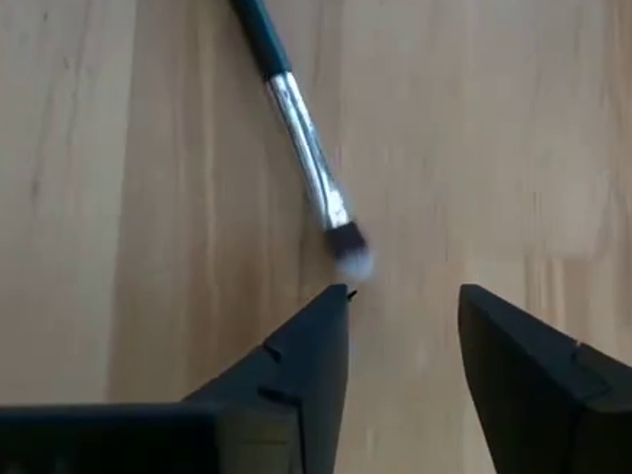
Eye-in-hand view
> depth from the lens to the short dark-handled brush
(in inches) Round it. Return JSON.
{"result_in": 5}
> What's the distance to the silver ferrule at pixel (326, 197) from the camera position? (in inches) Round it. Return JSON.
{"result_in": 5}
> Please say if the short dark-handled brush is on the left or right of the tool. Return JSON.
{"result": "left"}
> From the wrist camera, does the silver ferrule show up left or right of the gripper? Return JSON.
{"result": "left"}
